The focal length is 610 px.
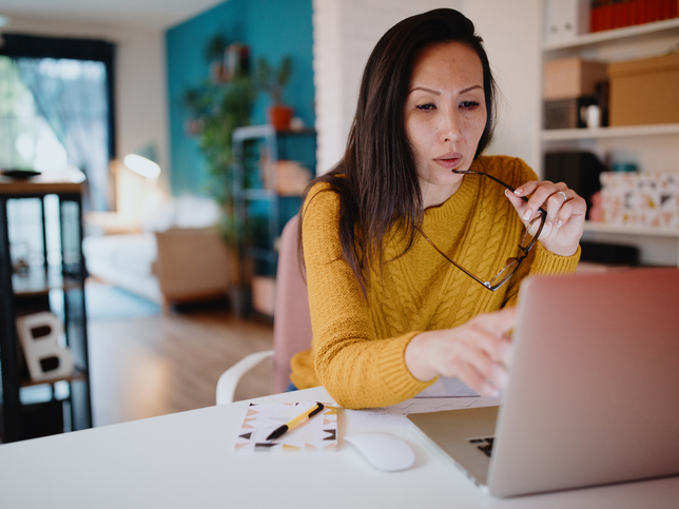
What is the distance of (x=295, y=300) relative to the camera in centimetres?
142

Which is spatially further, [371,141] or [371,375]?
[371,141]

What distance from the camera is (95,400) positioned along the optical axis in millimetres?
3030

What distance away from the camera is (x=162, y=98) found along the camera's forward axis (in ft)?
24.3

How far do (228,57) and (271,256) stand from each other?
2003 millimetres

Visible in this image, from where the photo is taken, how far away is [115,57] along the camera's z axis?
703cm

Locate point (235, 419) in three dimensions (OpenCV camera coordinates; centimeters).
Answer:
(-15, 23, 86)

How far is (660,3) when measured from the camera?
7.83 feet

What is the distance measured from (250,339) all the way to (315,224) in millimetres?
3142

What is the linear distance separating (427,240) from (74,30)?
6862 mm

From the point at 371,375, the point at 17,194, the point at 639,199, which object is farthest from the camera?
the point at 639,199

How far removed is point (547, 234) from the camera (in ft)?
3.57

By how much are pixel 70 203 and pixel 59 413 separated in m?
0.84

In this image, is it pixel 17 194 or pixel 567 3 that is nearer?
pixel 17 194

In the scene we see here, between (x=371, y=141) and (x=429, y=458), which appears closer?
(x=429, y=458)

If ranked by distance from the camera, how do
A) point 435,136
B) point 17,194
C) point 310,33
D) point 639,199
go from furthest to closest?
point 310,33, point 639,199, point 17,194, point 435,136

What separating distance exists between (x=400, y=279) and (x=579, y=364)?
0.63 metres

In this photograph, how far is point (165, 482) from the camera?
2.25ft

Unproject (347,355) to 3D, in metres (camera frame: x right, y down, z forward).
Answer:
(0.01, 0.15, 0.88)

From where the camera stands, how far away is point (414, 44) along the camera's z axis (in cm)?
107

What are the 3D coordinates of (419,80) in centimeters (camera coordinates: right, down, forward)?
(14, -31, 107)

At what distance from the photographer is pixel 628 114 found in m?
2.52

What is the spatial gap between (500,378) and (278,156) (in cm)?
446
